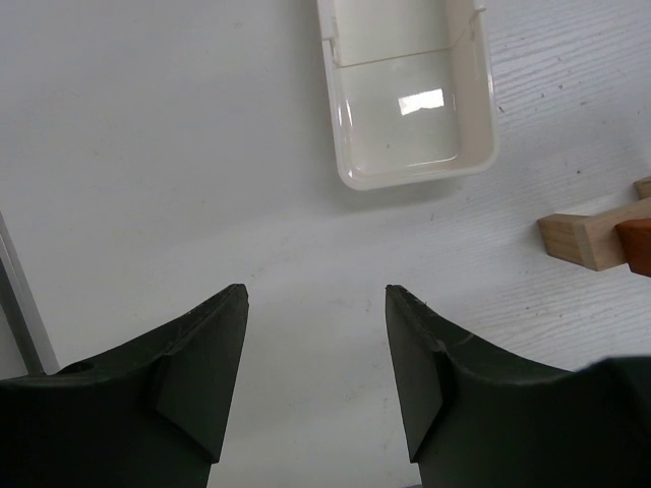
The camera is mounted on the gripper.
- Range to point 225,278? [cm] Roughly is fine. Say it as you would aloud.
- thirty-three centimetres
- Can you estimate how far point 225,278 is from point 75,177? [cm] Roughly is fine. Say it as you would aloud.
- fifteen centimetres
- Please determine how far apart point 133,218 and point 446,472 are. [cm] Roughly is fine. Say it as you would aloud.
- thirty-two centimetres
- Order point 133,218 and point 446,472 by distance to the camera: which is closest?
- point 446,472
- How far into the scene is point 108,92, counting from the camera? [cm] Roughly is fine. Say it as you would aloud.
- thirty-two centimetres
